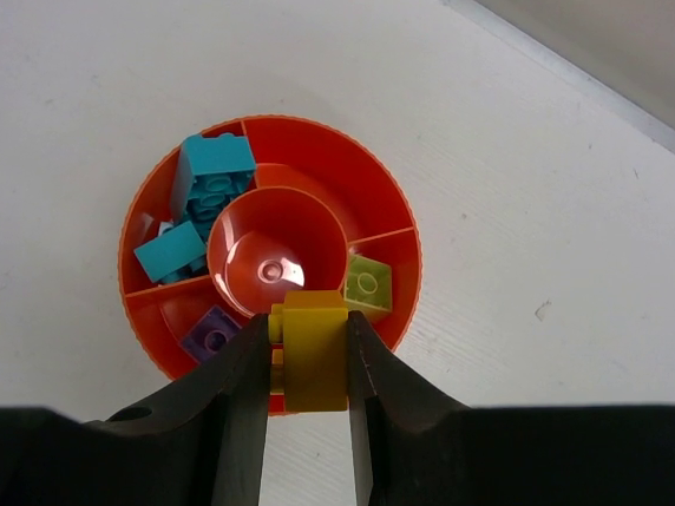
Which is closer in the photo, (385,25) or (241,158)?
(241,158)

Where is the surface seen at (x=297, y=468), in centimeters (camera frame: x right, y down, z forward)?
(-2.6, 14.4, 30.6)

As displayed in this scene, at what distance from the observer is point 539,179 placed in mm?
367

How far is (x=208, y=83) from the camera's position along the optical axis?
1.082ft

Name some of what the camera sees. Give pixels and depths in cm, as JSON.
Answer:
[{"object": "purple brick", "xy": [211, 333], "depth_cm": 26.0}, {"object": "yellow brick", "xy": [314, 352], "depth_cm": 13.7}, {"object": "pale yellow-green brick", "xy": [367, 283], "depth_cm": 27.1}]

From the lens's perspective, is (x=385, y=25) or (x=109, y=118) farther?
(x=385, y=25)

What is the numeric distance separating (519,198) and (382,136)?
11.7cm

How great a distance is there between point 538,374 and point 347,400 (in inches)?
10.16

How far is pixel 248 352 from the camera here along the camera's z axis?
10.7 cm

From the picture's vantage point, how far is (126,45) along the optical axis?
1.060 feet

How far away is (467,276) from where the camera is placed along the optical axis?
0.35 m

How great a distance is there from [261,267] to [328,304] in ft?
0.52

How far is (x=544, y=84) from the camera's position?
379mm

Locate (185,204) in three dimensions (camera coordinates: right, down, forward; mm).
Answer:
(-76, -24, 233)

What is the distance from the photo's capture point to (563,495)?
0.100ft

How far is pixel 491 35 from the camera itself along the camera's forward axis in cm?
37.5

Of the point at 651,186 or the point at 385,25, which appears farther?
the point at 651,186

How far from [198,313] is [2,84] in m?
0.21
